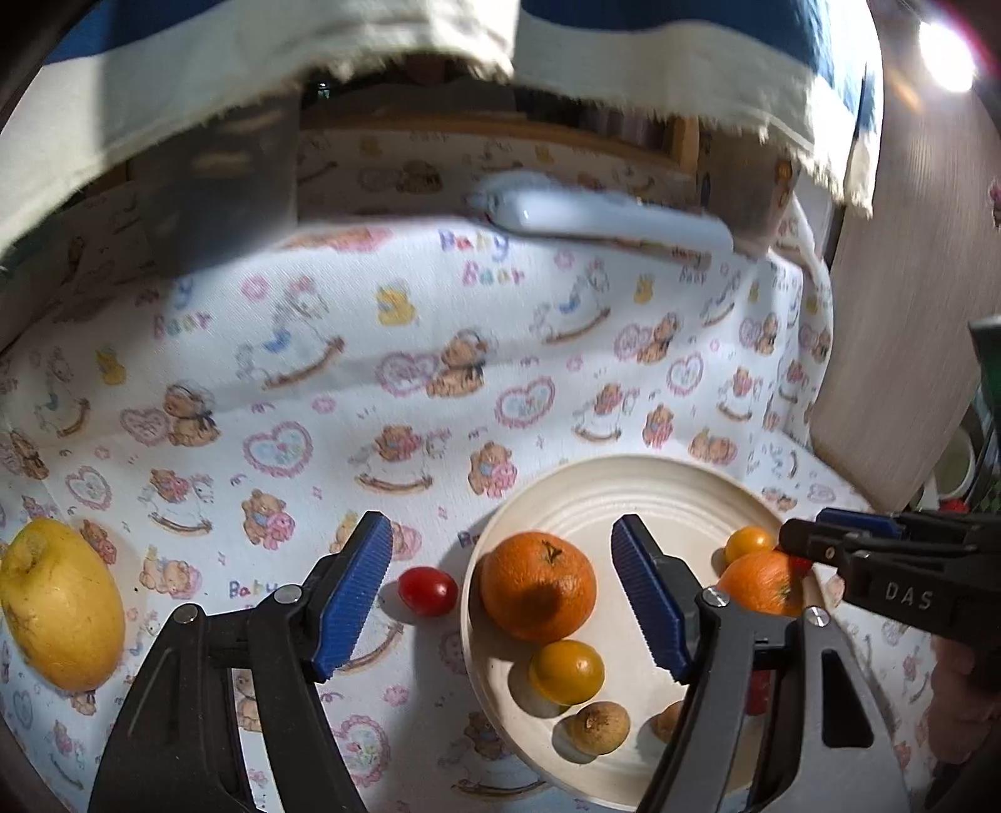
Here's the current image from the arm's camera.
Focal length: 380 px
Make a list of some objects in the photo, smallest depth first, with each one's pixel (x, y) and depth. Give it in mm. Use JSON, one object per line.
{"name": "small brown nut", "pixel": [600, 728], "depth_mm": 103}
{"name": "small brown nut", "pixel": [664, 725], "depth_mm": 108}
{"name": "orange fruit", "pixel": [565, 672], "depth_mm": 121}
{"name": "orange fruit", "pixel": [767, 582], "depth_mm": 131}
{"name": "orange fruit", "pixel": [537, 586], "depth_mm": 136}
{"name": "red cherry tomato", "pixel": [426, 591], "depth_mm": 157}
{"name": "orange fruit", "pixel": [746, 540], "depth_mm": 172}
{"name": "beige round plate", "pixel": [691, 511], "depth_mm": 211}

